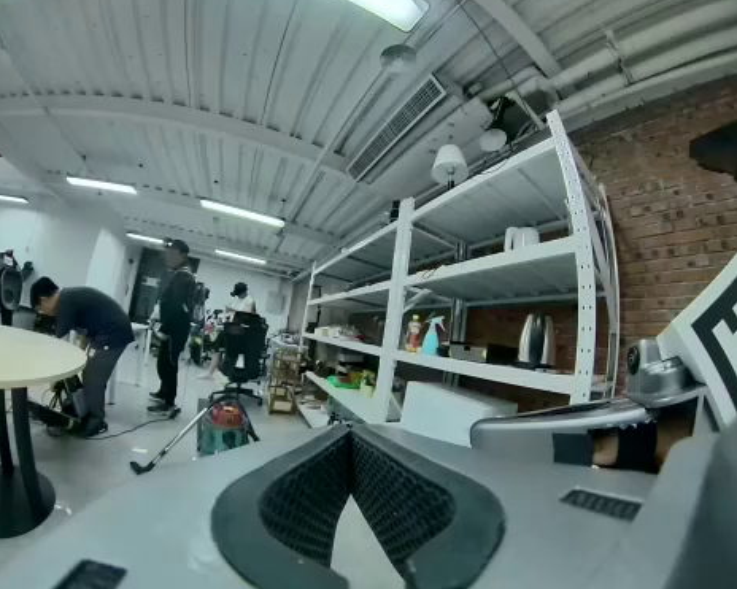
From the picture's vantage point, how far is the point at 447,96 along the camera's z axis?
1282 millimetres

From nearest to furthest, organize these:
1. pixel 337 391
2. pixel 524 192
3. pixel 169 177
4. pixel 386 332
1. pixel 524 192
2. pixel 386 332
3. pixel 337 391
4. pixel 169 177

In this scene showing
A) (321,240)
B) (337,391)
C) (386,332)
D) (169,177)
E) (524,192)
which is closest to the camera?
(524,192)

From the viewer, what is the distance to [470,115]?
135.2 centimetres

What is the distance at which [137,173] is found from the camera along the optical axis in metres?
2.442

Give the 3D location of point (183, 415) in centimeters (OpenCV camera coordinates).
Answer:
(-179.5, 117.3, 178.6)

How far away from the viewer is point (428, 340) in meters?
1.167

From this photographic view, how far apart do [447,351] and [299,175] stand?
106.35 inches

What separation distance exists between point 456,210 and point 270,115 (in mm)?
1877

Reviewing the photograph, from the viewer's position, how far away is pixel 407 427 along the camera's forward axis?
1095 millimetres

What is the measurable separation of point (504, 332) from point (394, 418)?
0.863 meters

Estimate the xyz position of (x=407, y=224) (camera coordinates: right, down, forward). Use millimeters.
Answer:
(246, -438, 1485)

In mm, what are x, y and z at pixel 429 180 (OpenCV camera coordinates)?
(576, -1064, 2129)

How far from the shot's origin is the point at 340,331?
2.425m

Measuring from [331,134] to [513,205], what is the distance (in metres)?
1.796

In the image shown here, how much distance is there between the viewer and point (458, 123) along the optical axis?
143.9 centimetres

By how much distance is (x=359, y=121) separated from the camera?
1919mm

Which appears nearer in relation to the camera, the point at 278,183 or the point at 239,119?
the point at 239,119

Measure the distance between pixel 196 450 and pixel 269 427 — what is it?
32.64 inches

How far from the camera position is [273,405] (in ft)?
8.174

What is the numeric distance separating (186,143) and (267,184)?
1.148 metres

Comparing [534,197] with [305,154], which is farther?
[305,154]
